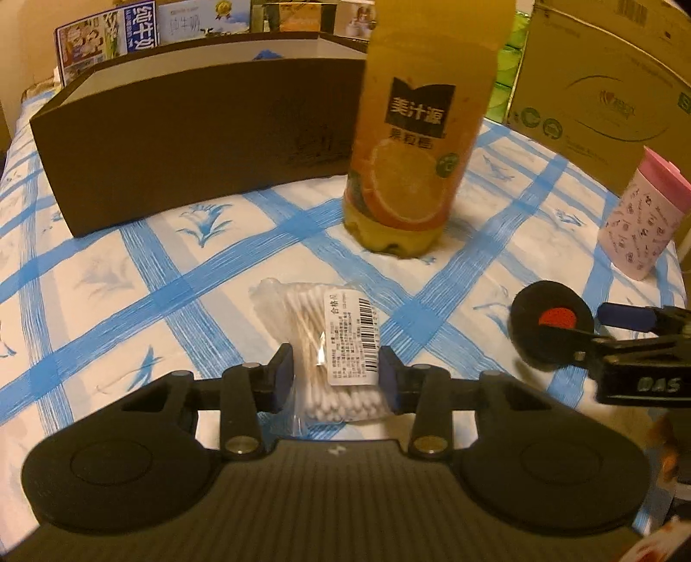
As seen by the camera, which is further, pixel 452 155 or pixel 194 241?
pixel 194 241

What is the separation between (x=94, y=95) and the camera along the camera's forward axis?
149 millimetres

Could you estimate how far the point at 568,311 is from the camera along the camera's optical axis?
0.203 meters

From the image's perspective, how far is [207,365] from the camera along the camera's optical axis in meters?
0.165

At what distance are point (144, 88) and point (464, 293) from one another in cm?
27.1

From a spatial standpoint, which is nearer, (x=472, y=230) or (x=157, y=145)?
(x=157, y=145)

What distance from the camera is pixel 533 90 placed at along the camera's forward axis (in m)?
0.440

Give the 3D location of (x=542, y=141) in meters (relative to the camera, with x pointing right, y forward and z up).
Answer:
(0.388, 0.481, 0.251)

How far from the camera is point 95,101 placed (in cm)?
15.2

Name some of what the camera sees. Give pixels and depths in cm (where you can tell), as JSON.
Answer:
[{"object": "cardboard carton", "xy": [604, 78]}, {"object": "tall orange juice bottle", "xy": [405, 142], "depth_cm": 18.0}, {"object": "dark brown open box", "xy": [191, 142], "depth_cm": 21.7}]

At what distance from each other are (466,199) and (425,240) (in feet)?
0.359

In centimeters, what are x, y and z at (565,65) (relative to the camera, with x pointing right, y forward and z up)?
(39.6, 36.2, 36.2)

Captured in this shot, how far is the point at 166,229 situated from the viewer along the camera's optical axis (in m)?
0.235

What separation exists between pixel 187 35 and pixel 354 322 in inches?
35.44

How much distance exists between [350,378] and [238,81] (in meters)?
0.210

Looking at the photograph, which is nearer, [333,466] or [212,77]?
[333,466]

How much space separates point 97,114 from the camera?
159 mm

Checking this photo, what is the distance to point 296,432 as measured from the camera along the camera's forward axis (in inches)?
5.31
